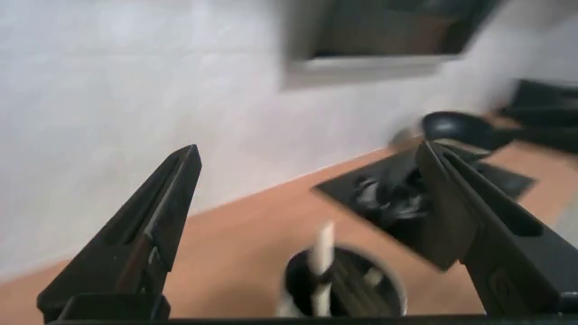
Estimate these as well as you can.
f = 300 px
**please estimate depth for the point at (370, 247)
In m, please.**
Its depth is about 0.677 m.

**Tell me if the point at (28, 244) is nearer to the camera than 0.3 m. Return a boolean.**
false

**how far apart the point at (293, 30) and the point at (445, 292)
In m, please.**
It's about 0.686 m.

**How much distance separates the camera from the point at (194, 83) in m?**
Around 0.627 m.

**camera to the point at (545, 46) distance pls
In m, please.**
1.577 m.

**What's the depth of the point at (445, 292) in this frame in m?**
Somewhere near 0.580 m.

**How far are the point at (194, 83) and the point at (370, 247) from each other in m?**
roughly 0.542 m

